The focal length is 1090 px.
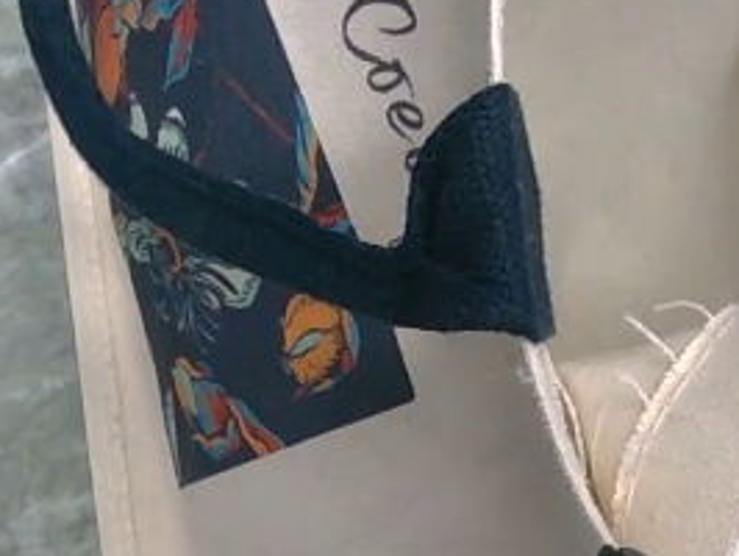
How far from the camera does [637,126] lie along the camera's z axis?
1.139 feet

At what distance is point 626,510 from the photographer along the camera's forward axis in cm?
17.3

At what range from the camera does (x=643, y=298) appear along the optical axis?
32.7cm

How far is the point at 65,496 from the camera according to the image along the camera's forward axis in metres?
0.349

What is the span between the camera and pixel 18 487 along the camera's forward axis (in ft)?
1.125

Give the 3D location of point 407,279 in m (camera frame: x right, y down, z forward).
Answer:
(0.005, 0.001, 0.164)

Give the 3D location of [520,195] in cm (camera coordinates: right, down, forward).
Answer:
(2.1, -1.1, 15.4)

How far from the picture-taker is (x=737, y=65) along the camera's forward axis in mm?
318

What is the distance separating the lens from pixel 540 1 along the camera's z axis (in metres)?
0.384

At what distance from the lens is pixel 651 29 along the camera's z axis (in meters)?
0.348

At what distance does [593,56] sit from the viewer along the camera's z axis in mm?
365
